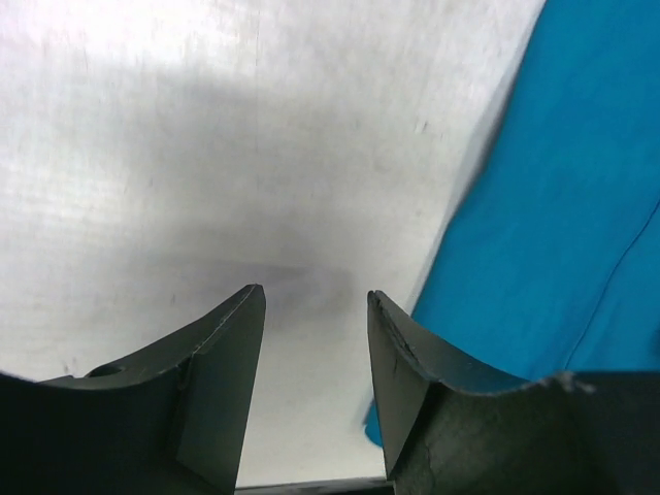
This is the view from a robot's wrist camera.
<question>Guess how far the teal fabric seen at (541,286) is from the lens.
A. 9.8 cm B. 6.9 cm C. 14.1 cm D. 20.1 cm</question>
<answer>D</answer>
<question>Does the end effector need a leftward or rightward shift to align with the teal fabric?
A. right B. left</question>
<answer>A</answer>
